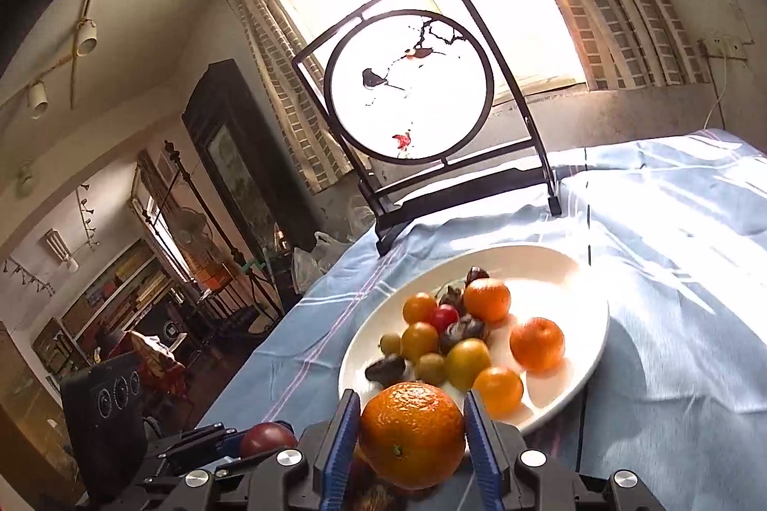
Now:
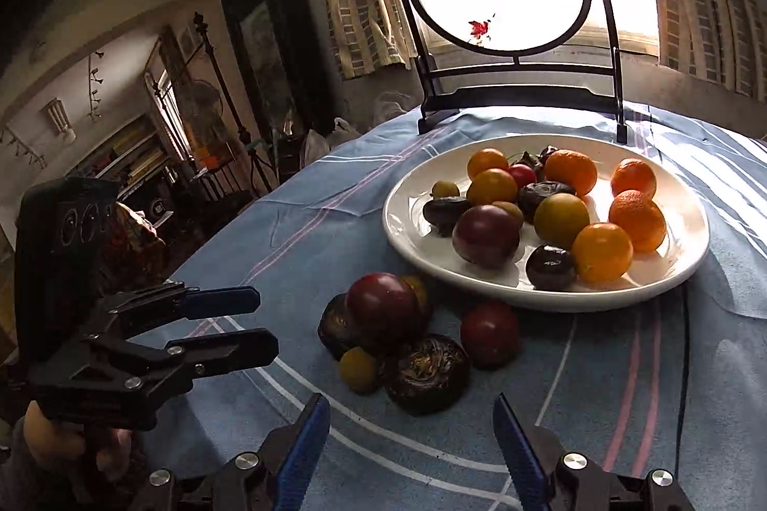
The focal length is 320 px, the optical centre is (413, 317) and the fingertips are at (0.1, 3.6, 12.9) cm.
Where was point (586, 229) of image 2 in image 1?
[481, 375]
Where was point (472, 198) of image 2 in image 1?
[404, 352]
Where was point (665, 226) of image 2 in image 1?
[561, 341]
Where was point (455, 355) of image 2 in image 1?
[389, 496]
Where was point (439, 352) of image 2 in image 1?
[378, 496]
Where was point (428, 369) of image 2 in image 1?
[370, 508]
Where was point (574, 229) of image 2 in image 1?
[474, 374]
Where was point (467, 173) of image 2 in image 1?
[404, 320]
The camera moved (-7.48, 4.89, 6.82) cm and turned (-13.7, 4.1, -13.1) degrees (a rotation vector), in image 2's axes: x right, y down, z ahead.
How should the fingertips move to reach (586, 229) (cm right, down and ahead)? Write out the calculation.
Same point in image 1: (481, 375)
Lens distortion: too large to triangulate
Estimated depth ≈ 16.1 cm
Right of the camera ≈ 10.1 cm
Down from the camera ≈ -5.1 cm
Offset = (right, down, depth) - fingertips = (10.1, -5.1, 16.1) - (0.1, 3.6, 12.9) = (10.0, -8.7, 3.2) cm
Would the fingertips close on that exact spot? no
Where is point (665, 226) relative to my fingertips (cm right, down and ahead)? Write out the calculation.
Same point in image 1: (561, 341)
Lens distortion: too large to triangulate
Estimated depth ≈ 15.7 cm
Right of the camera ≈ 16.8 cm
Down from the camera ≈ -6.0 cm
Offset = (right, down, depth) - fingertips = (16.8, -6.0, 15.7) - (0.1, 3.6, 12.9) = (16.7, -9.6, 2.8) cm
Would the fingertips close on that exact spot? no
